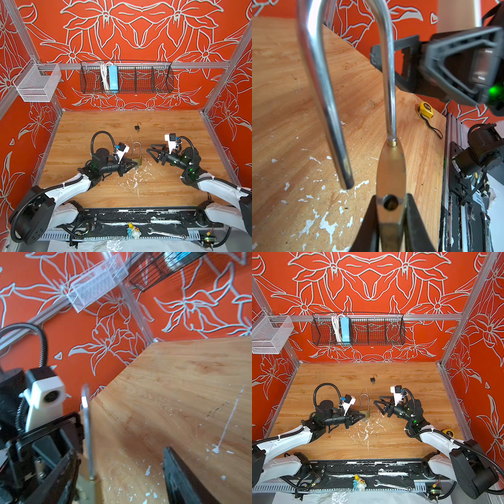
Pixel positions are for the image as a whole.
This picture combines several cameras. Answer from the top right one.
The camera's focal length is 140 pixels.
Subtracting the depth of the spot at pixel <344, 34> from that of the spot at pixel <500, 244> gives -397 millimeters.
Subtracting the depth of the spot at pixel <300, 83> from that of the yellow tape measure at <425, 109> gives 153 millimeters.
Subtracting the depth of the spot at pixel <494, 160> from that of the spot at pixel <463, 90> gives -195 millimeters.
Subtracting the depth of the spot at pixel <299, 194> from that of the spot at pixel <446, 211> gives 90 millimeters.
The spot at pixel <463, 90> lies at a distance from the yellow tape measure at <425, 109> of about 410 millimeters.
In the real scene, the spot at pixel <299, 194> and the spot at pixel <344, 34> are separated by 716 millimeters, point to point.
